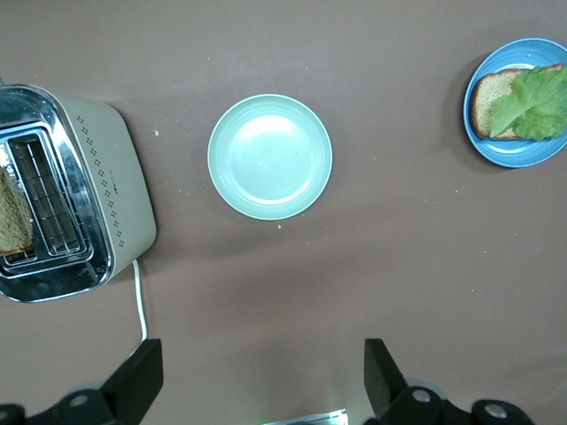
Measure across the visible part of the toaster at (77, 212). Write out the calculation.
Actual size ≈ 24.5 cm
Endpoints: (77, 97), (77, 293)
Size in pixels = 293 - 97 = 196 px
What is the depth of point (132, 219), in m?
0.485
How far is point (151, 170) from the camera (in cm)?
56.8
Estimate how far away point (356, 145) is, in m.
0.574
